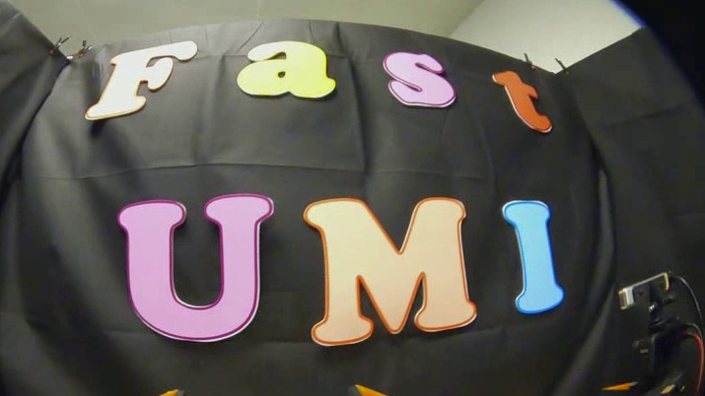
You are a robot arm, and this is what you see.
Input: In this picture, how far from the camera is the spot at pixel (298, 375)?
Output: roughly 47.5 cm
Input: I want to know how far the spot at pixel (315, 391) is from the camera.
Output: roughly 47.1 cm
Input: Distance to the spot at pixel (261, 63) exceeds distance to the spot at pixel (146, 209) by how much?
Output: roughly 23.4 cm
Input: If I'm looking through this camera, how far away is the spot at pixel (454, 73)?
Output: roughly 85.3 cm
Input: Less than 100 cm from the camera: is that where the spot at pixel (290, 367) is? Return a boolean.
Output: true
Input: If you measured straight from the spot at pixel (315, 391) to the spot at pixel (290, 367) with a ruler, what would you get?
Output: roughly 7.3 cm
